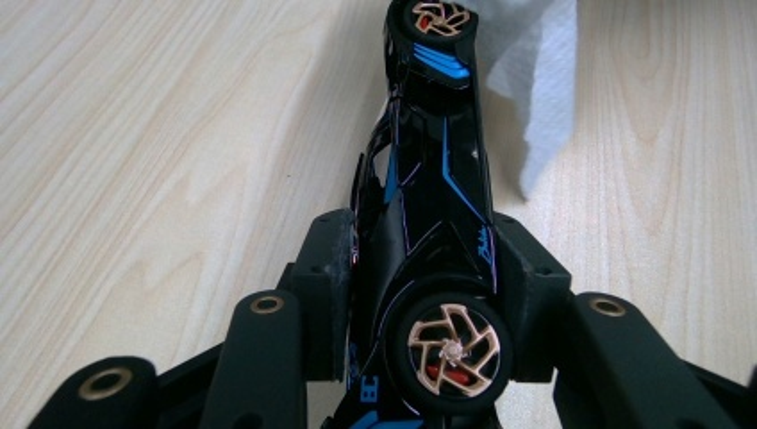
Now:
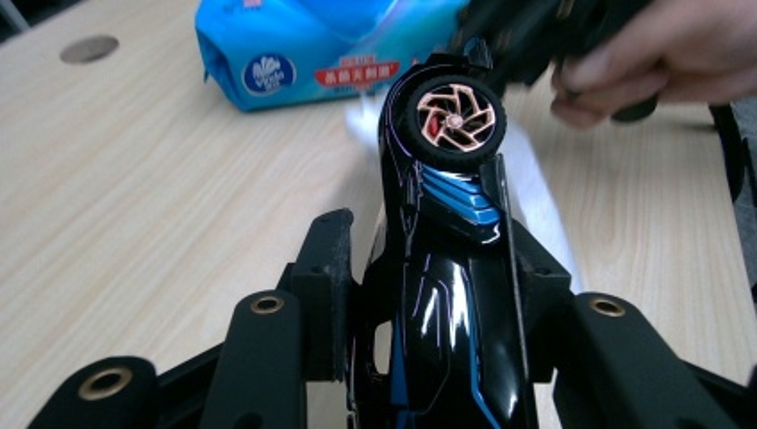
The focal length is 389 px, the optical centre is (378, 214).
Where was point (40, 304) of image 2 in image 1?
out of view
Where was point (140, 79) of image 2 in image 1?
out of view
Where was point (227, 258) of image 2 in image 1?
[204, 116]
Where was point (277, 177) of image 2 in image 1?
[249, 25]
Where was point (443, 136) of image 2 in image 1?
moved
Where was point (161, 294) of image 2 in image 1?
[133, 162]
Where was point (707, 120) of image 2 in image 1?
out of view
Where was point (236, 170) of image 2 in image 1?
[198, 22]
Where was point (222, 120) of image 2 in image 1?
out of view
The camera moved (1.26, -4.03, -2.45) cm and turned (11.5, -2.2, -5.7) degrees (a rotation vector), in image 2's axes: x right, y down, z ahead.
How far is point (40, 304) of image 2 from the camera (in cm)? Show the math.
In image 1: out of view, so can't triangulate
Depth ~ 20.1 cm
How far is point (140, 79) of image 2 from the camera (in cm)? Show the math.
In image 1: out of view, so can't triangulate
Depth ~ 32.2 cm
